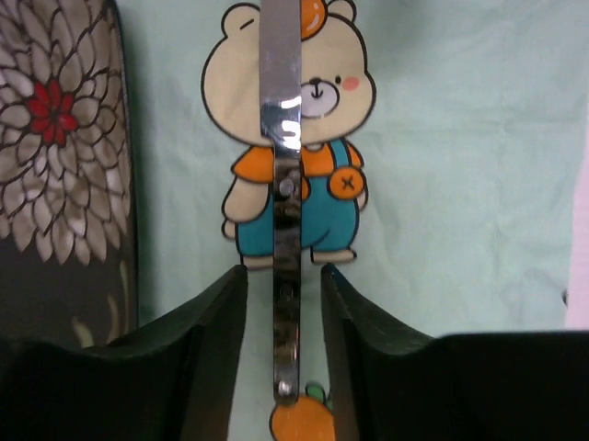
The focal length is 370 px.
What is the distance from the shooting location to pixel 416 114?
14.3 cm

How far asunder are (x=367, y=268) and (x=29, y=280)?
0.557 feet

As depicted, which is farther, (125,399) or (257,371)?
(257,371)

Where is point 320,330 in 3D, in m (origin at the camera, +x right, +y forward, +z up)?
(0.011, 0.166, -0.049)

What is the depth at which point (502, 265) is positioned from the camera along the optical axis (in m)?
0.147

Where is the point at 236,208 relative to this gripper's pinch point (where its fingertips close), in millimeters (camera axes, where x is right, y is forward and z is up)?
(-21, 12, 26)

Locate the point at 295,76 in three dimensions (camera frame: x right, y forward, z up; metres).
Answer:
(0.000, 0.148, 0.060)

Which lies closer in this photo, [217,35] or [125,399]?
[125,399]

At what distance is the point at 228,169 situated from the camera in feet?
0.521

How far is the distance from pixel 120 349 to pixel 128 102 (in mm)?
112

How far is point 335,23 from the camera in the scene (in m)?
0.143

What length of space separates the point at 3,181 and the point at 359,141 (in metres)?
0.174

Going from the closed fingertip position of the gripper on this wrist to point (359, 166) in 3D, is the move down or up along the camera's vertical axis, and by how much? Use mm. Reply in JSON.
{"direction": "up", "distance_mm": 42}

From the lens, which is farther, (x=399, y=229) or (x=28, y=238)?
(x=28, y=238)

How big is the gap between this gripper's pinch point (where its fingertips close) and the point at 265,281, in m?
0.020

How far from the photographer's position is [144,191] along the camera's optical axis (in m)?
0.167

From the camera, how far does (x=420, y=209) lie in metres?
0.149

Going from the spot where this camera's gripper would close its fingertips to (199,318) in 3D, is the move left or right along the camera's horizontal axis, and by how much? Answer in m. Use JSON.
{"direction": "left", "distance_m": 0.018}

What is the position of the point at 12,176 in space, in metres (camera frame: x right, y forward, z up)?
(-0.140, 0.177, 0.023)

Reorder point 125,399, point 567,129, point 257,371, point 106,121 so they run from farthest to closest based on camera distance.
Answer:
point 257,371 > point 106,121 > point 567,129 > point 125,399

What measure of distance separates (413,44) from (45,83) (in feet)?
0.527

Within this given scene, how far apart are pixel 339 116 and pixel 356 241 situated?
0.053m

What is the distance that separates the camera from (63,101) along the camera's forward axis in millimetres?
162

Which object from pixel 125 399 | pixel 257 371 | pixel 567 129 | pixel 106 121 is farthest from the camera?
pixel 257 371

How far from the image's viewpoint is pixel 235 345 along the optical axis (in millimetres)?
116

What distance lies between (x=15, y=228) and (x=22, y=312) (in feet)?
0.145

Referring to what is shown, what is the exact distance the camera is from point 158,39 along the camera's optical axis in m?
0.155
